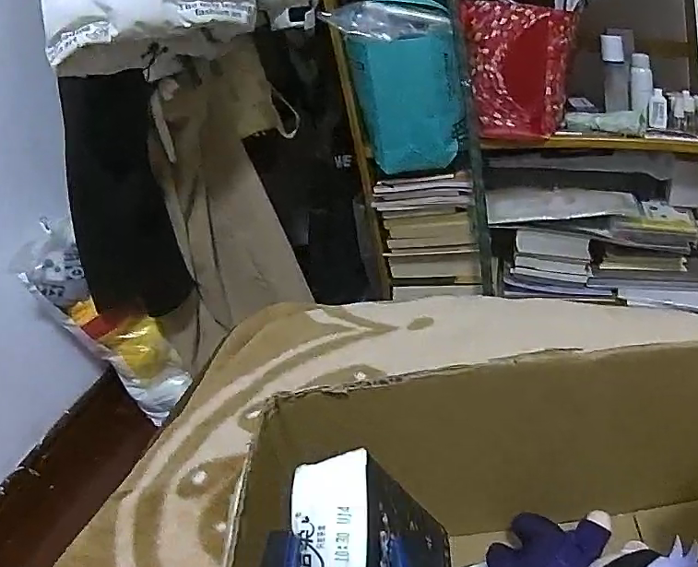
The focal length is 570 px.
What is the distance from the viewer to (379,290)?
117.4 cm

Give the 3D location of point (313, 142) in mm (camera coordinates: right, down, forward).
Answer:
(-72, -291, 1142)

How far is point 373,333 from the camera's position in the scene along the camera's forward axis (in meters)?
0.492

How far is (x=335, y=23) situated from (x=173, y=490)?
30.35 inches

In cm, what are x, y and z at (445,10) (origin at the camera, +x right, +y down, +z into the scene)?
(15.8, -46.7, 87.2)

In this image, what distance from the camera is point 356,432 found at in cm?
23.0

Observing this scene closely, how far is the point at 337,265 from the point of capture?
3.900ft

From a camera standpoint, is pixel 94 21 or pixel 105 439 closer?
pixel 94 21

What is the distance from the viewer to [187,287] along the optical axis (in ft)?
3.400

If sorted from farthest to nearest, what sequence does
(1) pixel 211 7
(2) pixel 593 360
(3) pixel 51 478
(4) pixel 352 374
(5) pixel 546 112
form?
(3) pixel 51 478
(5) pixel 546 112
(1) pixel 211 7
(4) pixel 352 374
(2) pixel 593 360

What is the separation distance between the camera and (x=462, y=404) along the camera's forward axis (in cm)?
22.2

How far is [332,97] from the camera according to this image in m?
1.117

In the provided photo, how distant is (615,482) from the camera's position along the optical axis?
0.243 meters

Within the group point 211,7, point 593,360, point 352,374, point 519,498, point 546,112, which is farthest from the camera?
point 546,112

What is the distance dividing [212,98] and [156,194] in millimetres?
199

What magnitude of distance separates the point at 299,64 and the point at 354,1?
0.232 m

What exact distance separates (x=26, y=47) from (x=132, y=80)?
0.364 meters

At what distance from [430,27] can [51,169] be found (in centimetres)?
77.3

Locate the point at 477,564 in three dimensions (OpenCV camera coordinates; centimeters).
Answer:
(6.0, 12.6, 23.2)

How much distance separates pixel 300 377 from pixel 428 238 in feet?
2.143

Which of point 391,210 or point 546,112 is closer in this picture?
point 546,112

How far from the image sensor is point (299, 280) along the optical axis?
42.84 inches

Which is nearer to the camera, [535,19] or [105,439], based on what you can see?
[535,19]
